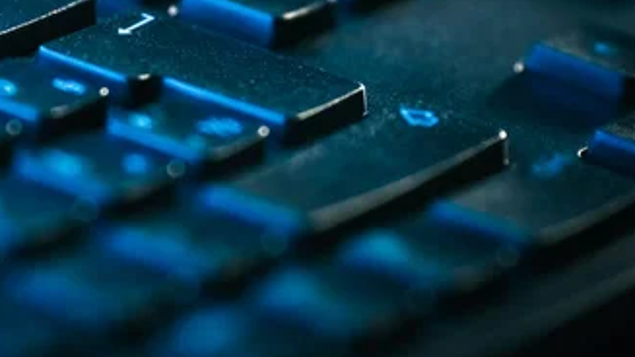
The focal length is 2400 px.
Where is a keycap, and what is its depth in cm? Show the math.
Position in the image: (210, 72)
Edges: (47, 45), (362, 111)
Span in the image = sqrt((362 - 47)^2 + (111 - 45)^2) = 322 px
Physical span: about 3.4 cm
Depth = focal length * physical span / span in the image = 2400 * 3.4 / 322 = 25.3 cm
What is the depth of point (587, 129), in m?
0.256
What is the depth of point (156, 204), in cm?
22.8
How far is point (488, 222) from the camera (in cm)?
22.9
